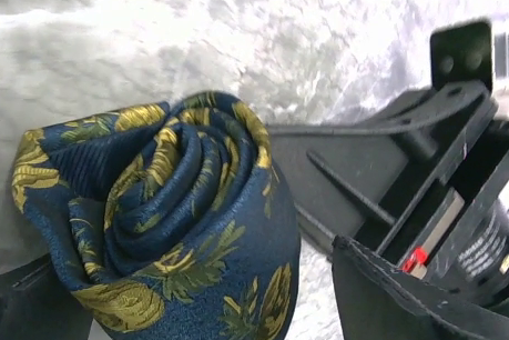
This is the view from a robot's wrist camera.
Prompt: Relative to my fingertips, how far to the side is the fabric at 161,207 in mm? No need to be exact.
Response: Left 13 mm.

